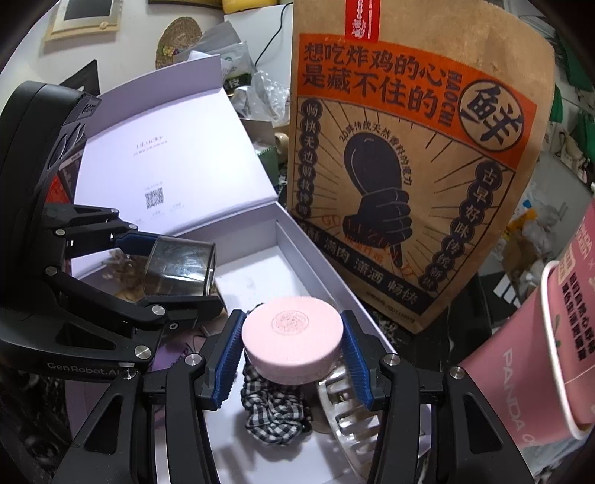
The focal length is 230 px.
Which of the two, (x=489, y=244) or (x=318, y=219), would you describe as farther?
(x=318, y=219)

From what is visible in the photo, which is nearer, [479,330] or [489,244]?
[489,244]

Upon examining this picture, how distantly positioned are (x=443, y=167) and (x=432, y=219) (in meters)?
0.033

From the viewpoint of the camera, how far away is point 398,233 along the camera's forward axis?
0.136 metres

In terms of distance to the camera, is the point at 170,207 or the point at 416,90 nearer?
the point at 416,90

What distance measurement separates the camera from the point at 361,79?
0.310 ft

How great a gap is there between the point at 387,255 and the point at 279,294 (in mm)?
100

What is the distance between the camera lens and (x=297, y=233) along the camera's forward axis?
7.27 inches

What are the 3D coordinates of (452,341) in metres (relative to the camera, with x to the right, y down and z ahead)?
(0.146, 0.080, 0.162)

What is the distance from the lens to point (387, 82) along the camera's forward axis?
0.283ft

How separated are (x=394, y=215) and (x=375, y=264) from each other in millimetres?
45

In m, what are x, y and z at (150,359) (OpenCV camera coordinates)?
(-0.056, 0.041, 0.070)

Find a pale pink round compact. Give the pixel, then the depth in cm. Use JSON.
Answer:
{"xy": [292, 330], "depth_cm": 10.3}

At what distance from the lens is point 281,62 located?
2.074ft

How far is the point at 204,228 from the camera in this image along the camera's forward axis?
7.42 inches

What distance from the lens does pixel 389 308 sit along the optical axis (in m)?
0.175

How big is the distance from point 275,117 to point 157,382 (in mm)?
358

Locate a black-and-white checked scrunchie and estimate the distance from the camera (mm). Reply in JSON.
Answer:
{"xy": [273, 413], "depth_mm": 98}

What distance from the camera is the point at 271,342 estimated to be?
9.8 cm
